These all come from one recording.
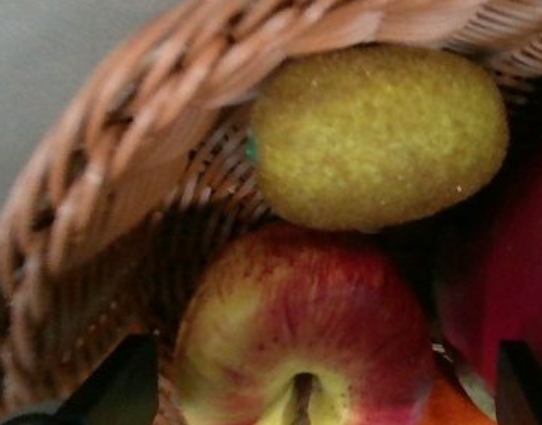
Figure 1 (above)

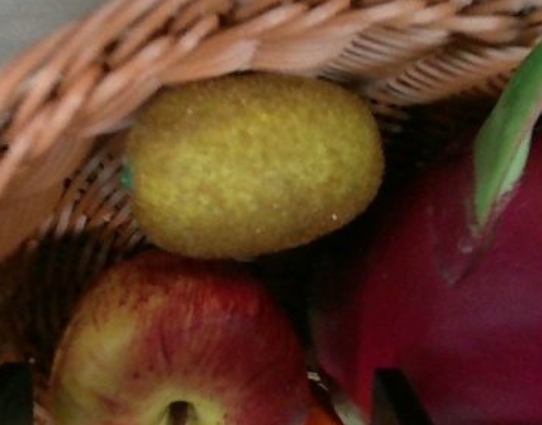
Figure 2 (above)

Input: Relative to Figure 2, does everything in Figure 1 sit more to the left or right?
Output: right
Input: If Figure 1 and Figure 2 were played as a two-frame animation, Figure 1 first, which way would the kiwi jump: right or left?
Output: left
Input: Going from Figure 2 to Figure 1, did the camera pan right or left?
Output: left
